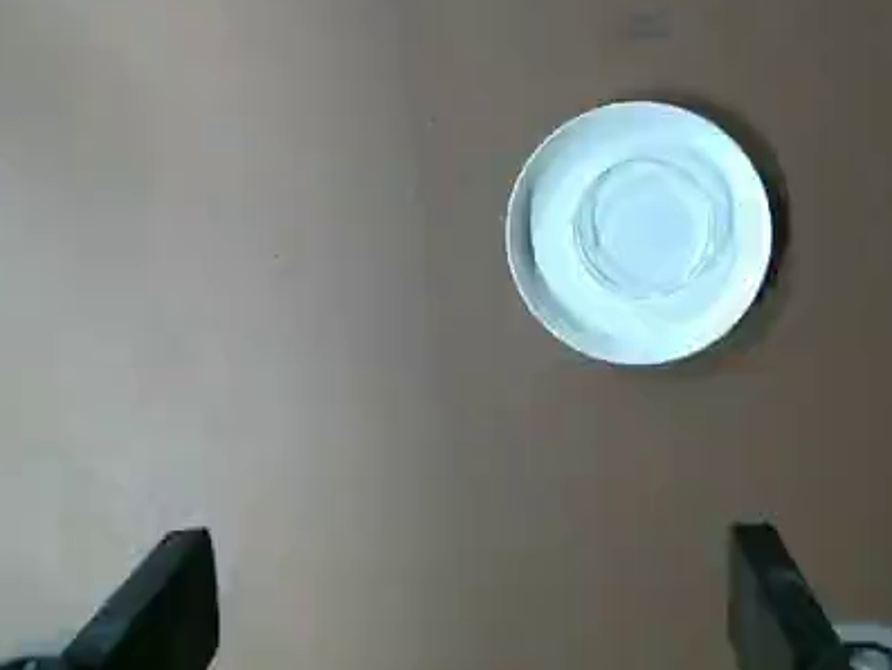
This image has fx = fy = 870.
Width of the round white plate please.
Answer:
18.6 cm
Where along the depth axis is the round white plate, counting from the camera?
Answer:
62.2 cm
